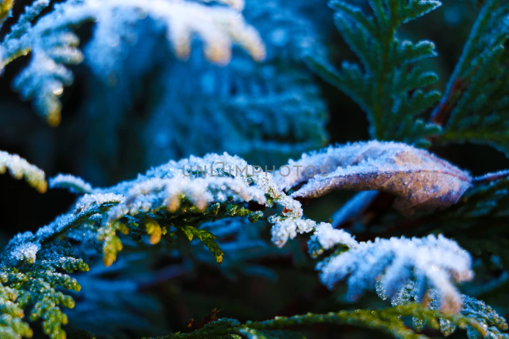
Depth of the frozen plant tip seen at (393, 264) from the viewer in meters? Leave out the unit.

0.113

